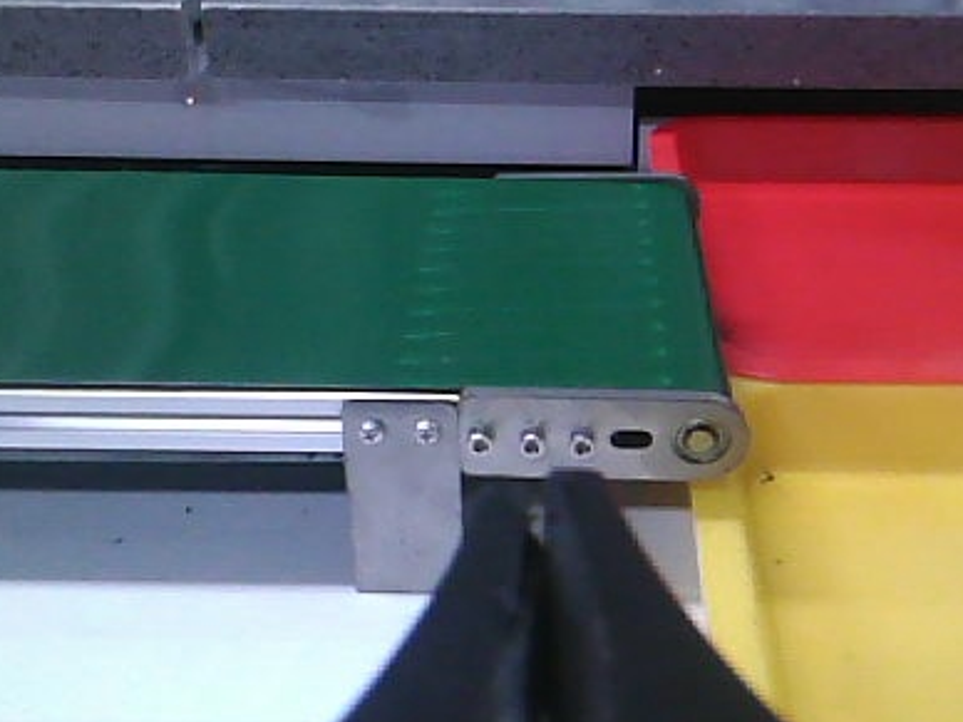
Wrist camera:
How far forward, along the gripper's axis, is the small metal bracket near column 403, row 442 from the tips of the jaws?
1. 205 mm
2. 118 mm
1

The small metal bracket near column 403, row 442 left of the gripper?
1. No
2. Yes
2

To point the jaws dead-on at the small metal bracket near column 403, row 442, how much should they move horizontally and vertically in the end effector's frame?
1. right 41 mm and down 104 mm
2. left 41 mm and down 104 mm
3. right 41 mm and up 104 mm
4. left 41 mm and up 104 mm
2

